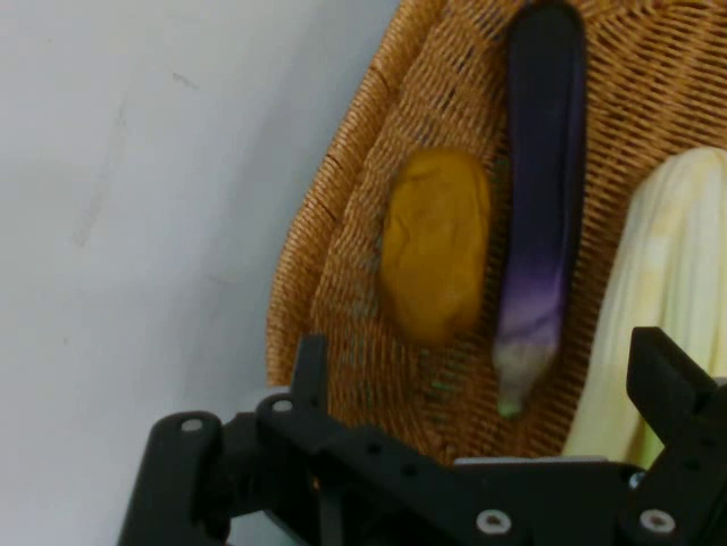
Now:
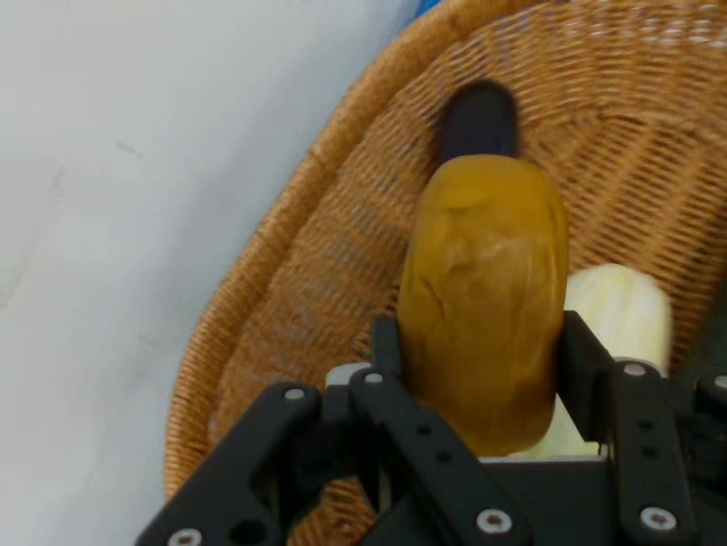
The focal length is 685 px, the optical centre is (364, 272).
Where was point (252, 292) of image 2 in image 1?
[330, 218]
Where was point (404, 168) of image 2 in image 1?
[462, 81]
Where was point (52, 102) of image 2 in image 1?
[109, 40]
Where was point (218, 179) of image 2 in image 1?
[274, 112]
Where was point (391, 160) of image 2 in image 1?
[448, 74]
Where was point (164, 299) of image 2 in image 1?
[232, 242]
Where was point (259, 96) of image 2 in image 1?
[306, 21]
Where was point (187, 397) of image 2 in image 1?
[281, 327]
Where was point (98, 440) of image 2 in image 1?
[181, 390]
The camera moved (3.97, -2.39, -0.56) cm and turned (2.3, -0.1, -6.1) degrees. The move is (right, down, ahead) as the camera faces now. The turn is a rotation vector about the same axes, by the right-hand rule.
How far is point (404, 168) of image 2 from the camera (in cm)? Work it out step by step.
Same point in image 1: (462, 81)
Lens distortion: small
Without the rotation = (462, 81) rotated by (-2.3, 0.1, 6.1) degrees = (480, 122)
Shift in x = 480 - 404 = 76 px
Pixels from centre = 480 - 364 = 116 px
Depth = (focal length * move right - pixels from centre * move ahead) / shift = (685 * 3.97 - 116 * (-0.56)) / 76 = (2719.45 - (-64.96)) / 76 = 2784.41 / 76 = 36.6 cm
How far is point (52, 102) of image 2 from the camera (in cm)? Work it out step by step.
Same point in image 1: (109, 40)
Lens distortion: small
Without the rotation = (109, 40) rotated by (-2.3, 0.1, 6.1) degrees = (138, 45)
Shift in x = 138 - 52 = 86 px
Pixels from centre = 138 - 364 = -226 px
Depth = (focal length * move right - pixels from centre * move ahead) / shift = (685 * 3.97 - (-226) * (-0.56)) / 86 = (2719.45 - 126.56) / 86 = 2592.89 / 86 = 30.1 cm
